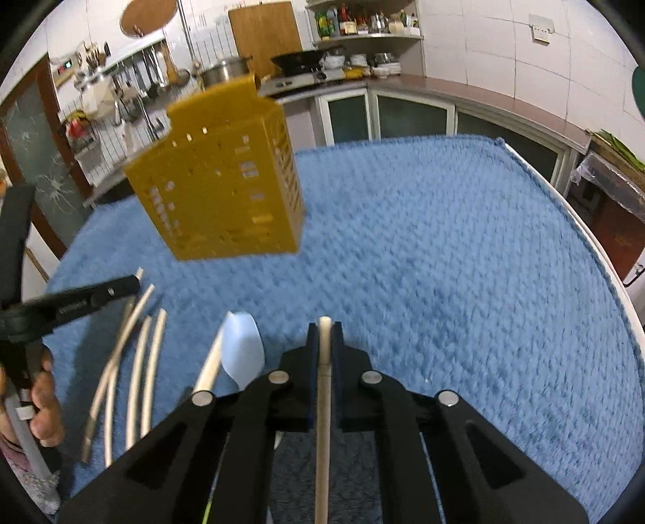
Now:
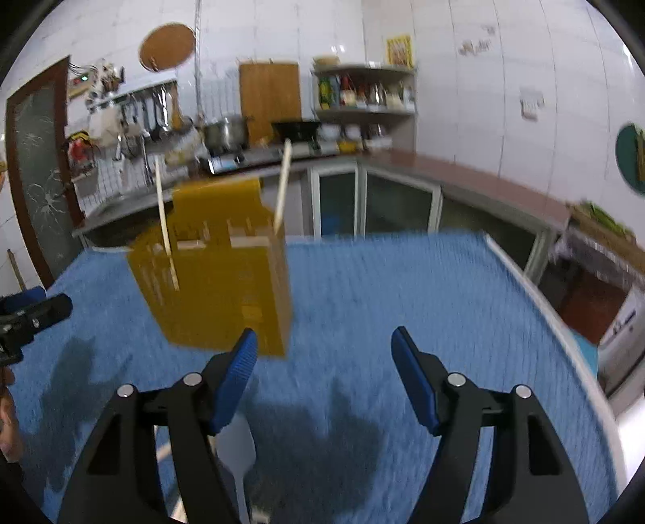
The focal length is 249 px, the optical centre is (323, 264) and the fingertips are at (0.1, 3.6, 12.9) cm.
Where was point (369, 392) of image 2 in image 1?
[391, 278]
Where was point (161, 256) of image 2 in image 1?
[157, 162]
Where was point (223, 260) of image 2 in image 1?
[218, 144]
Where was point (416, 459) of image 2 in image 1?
[451, 359]
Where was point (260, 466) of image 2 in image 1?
[270, 372]
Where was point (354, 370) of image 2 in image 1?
[373, 256]
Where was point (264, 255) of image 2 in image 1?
[260, 131]
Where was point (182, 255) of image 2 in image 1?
[177, 148]
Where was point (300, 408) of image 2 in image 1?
[315, 302]
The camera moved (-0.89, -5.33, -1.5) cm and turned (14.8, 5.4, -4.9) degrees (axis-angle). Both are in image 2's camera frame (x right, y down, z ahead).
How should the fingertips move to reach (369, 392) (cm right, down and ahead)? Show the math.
Match in image 1: (391, 278)
Lens distortion: too large to triangulate
Depth ≈ 20.9 cm
Right of the camera ≈ 4.3 cm
Down from the camera ≈ 12.0 cm
From the fingertips = (right, down, depth) - fingertips = (4.3, 12.0, 20.9) - (0.1, 3.6, 12.9) = (4.2, 8.4, 8.0) cm
Between the fingers? no
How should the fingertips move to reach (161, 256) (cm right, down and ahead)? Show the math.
Match in image 1: (157, 162)
Lens distortion: too large to triangulate
Depth ≈ 18.0 cm
Right of the camera ≈ -13.9 cm
Down from the camera ≈ -0.7 cm
From the fingertips = (right, down, depth) - fingertips = (-13.9, -0.7, 18.0) - (0.1, 3.6, 12.9) = (-14.0, -4.3, 5.1) cm
Between the fingers? no
